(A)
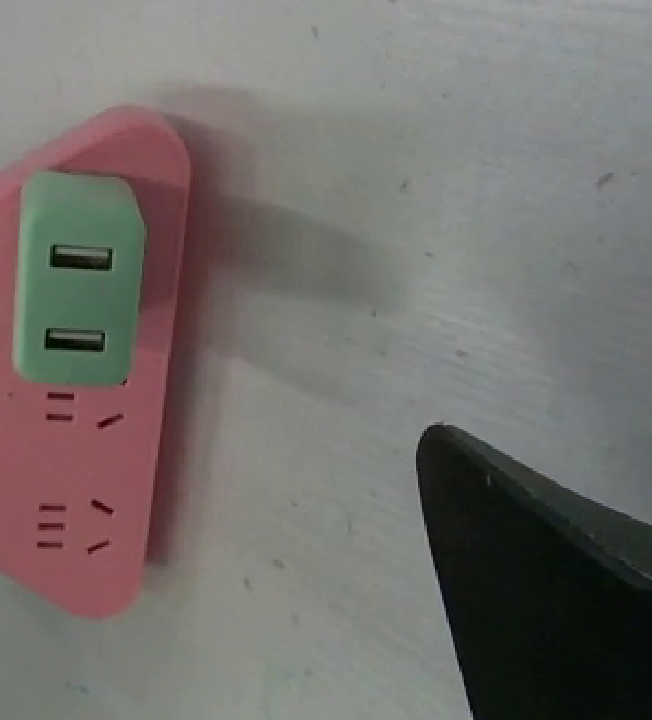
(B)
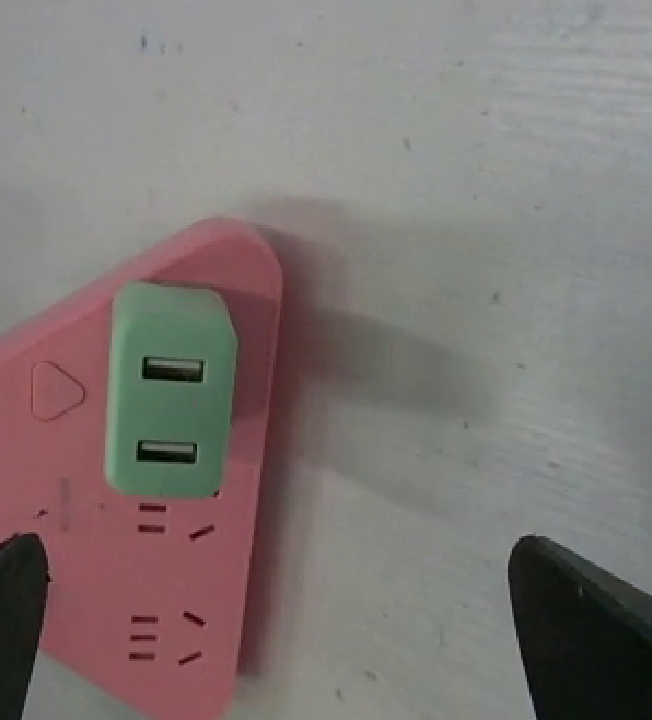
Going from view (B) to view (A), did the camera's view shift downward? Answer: yes
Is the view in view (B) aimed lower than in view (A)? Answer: no
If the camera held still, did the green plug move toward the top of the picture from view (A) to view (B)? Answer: no
